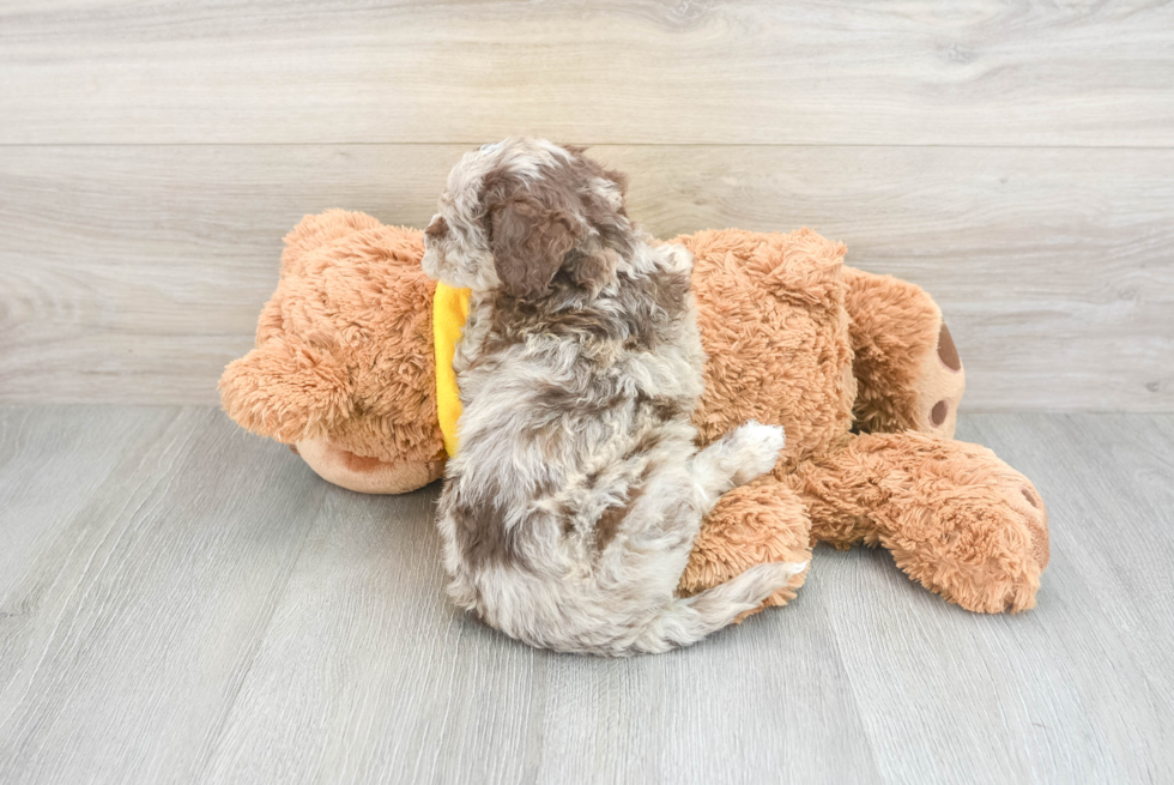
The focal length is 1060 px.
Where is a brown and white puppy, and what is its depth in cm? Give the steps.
Position in the image: (578, 411)
Opposite edges: (524, 138), (628, 652)
Size in pixels = √((628 - 524)² + (652 - 138)²) = 524 px
True size ≈ 26.9 cm
Distance = focal length · true size / size in pixels = 1060 · 26.9 / 524 = 54.4 cm
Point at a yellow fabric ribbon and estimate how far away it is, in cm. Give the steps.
Position in the image: (445, 355)
Opposite edges: (448, 287), (449, 456)
Size in pixels = √((449 - 448)² + (456 - 287)²) = 169 px
True size ≈ 9.3 cm
Distance = focal length · true size / size in pixels = 1060 · 9.3 / 169 = 58.3 cm
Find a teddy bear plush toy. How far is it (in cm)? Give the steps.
Position in the image: (760, 366)
Opposite edges: (262, 324), (1035, 491)
Size in pixels = √((1035 - 262)² + (491 - 324)²) = 791 px
True size ≈ 45.7 cm
Distance = focal length · true size / size in pixels = 1060 · 45.7 / 791 = 61.2 cm
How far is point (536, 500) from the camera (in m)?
0.531
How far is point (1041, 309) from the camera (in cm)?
72.3
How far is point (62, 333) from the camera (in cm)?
75.2
